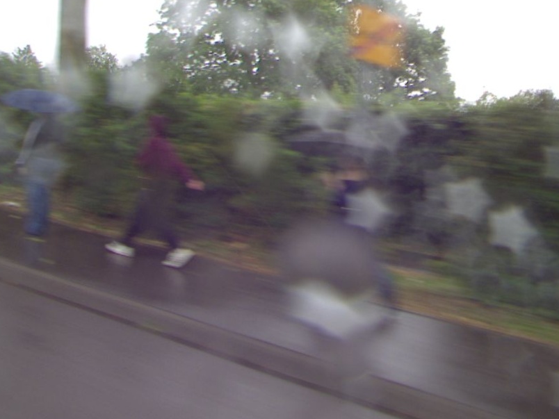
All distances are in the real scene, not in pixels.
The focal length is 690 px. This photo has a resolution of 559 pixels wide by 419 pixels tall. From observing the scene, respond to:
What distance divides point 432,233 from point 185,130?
18.3 feet

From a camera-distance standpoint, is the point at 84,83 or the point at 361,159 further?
the point at 84,83

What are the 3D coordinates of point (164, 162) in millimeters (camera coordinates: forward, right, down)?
(7777, -1268, -511)

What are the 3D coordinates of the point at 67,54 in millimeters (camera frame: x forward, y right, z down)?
(10943, -3300, -2359)

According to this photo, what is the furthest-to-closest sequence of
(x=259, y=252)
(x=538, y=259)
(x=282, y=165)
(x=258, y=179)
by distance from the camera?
(x=258, y=179)
(x=282, y=165)
(x=259, y=252)
(x=538, y=259)

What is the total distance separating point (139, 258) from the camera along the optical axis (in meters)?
8.21

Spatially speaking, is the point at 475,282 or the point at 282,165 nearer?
the point at 475,282

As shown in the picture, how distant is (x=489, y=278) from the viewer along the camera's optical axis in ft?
23.3

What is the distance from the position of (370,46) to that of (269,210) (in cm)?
266

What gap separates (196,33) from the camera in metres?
45.5

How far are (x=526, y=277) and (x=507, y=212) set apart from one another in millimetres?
649

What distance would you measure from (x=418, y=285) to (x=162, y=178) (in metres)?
3.06

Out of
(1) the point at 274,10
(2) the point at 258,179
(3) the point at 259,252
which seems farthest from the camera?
(1) the point at 274,10

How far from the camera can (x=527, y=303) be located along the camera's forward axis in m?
6.79

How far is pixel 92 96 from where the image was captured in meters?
9.87

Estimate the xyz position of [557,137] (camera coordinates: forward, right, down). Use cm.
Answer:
(649, 272, -67)

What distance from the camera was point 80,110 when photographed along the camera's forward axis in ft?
29.3

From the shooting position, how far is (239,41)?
48481 millimetres

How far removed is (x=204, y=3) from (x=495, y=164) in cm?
4479

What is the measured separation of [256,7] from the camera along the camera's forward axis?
43.6 m

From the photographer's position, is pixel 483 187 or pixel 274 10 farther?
pixel 274 10

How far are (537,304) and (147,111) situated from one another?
578 cm

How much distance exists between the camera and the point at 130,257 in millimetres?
8119
